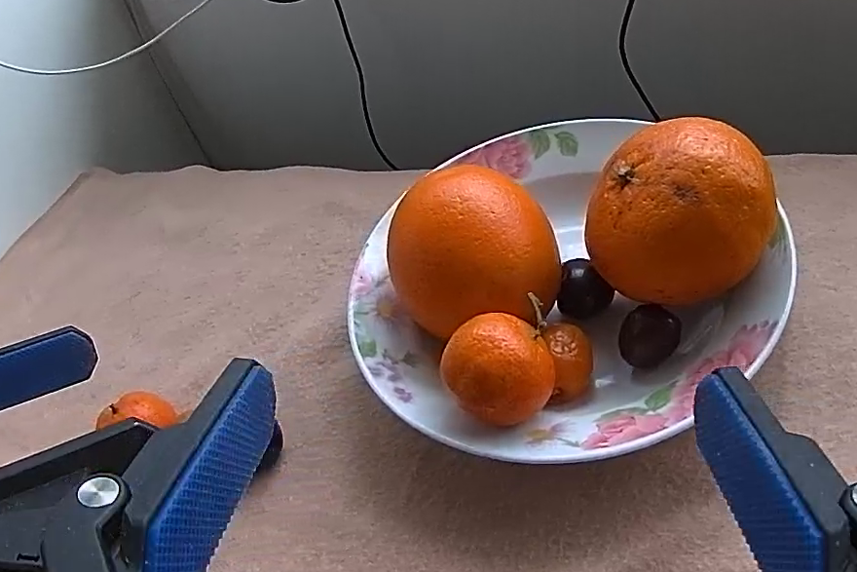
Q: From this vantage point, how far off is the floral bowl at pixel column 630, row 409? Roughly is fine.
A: ~18 centimetres.
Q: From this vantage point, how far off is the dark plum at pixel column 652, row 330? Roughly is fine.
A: ~20 centimetres.
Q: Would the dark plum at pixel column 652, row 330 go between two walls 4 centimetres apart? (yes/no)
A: Yes.
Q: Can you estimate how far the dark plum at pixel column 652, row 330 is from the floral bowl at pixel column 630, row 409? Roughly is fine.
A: ~3 centimetres.
